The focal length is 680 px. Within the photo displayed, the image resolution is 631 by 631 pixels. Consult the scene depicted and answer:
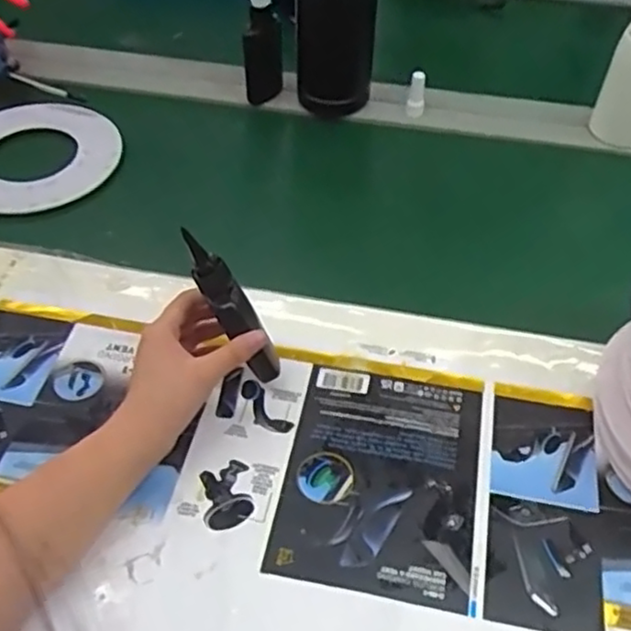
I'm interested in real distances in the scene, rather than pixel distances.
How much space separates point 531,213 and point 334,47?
30.7 centimetres

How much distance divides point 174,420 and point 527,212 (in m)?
0.542

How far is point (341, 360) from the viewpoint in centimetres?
58.9

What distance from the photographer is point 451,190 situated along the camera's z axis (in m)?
0.827

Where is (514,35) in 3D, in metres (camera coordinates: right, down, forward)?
(0.318, -0.446, 1.118)

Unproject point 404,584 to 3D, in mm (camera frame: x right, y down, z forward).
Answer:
(60, 183, 456)

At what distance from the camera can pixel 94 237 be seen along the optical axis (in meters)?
0.717

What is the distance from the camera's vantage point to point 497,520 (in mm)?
488

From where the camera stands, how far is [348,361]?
58.6 cm

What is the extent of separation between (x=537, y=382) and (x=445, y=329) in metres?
0.092

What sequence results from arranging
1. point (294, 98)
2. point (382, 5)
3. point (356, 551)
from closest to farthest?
point (356, 551)
point (294, 98)
point (382, 5)

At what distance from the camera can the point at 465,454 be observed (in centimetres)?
52.4

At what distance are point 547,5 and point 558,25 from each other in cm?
4.3

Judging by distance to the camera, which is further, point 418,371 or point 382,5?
point 382,5

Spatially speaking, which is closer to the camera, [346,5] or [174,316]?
[174,316]

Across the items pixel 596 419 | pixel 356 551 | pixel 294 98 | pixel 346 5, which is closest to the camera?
pixel 356 551

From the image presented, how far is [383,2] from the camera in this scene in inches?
43.19

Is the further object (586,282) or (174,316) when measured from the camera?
(586,282)

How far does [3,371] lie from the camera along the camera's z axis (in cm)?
57.6

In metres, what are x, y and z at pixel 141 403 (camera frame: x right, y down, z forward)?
(-0.124, 0.063, 0.485)

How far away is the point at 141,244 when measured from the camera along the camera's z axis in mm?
729

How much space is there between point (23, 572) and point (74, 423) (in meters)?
0.127

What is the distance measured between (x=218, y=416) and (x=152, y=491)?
80 millimetres
